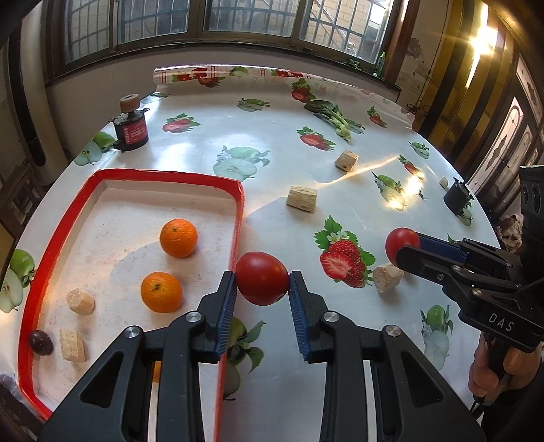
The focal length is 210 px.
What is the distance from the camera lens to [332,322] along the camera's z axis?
75 mm

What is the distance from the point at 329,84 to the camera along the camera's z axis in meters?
0.507

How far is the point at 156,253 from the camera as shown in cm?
18.9

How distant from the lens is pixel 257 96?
500 millimetres

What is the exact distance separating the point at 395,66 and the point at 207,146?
144.2cm

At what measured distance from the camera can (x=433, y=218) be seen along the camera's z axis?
0.987 ft

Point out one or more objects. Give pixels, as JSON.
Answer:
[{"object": "red tray", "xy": [237, 203]}]

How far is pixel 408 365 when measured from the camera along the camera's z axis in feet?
0.153

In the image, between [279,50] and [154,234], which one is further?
[279,50]

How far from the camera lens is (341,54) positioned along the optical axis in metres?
0.959

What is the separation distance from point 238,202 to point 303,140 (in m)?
0.222

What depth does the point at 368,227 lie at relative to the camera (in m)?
0.257

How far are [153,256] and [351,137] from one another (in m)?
0.463

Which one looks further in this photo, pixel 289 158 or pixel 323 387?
pixel 289 158

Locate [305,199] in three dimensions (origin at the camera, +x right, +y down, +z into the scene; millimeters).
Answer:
(51, -27, 240)

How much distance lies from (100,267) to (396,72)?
5.488 feet

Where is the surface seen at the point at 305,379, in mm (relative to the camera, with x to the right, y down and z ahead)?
(38, 133, 139)

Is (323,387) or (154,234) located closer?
(323,387)
